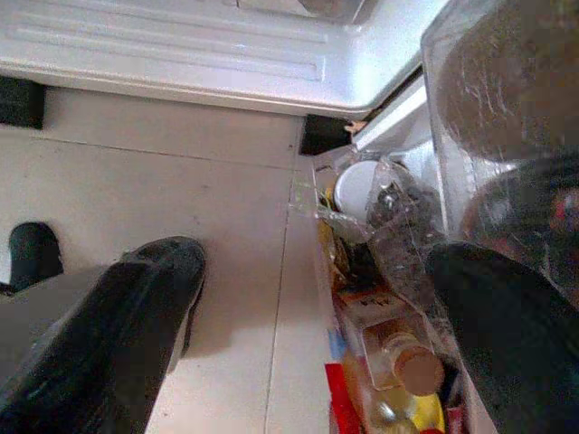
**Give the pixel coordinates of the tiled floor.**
(181, 181)

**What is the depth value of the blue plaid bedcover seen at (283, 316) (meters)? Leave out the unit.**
not in view

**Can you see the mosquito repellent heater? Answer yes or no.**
no

